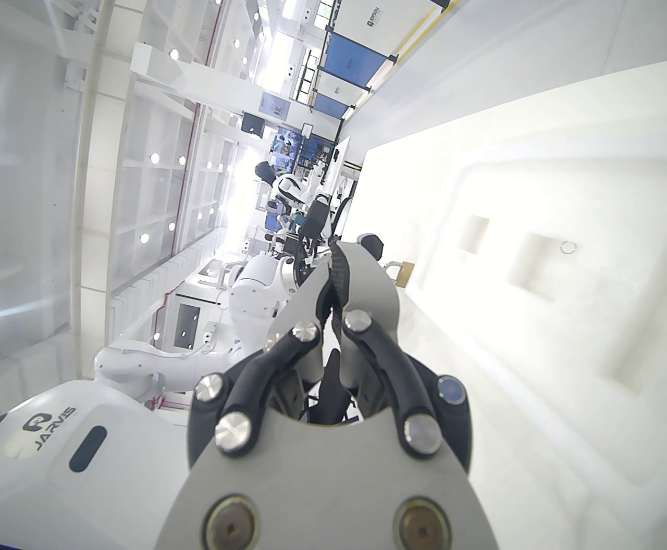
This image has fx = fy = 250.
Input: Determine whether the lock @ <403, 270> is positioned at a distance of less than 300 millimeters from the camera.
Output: no
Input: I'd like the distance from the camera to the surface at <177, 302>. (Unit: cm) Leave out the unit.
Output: 535.7
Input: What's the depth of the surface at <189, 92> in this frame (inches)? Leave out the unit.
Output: 128.9
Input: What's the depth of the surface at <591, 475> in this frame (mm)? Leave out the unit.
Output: 130
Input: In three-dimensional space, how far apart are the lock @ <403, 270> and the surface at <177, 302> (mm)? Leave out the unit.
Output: 6136
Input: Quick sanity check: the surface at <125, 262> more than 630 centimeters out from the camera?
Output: no
